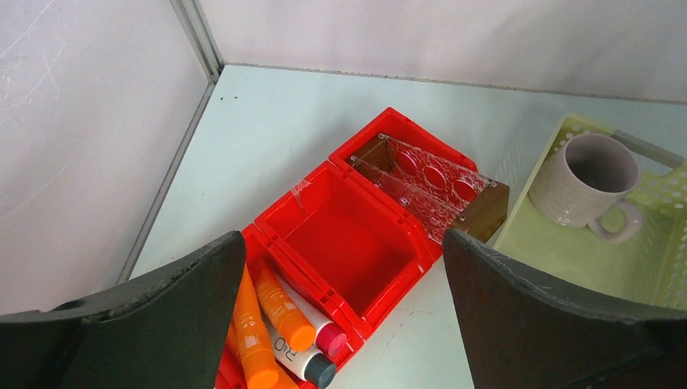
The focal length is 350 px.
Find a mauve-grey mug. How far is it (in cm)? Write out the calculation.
Pixel: (564, 186)
Endpoints: (578, 227), (610, 137)
Size in pixels = √((610 − 578)² + (227 − 137)²) = 96 px
Real size ≈ 12.0 cm
Depth = focal length × real size ÷ size in pixels = 350 × 12.0 ÷ 96 = 43.8 cm
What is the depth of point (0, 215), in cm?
33.7
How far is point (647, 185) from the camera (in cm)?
46.5
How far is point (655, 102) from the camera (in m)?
0.580
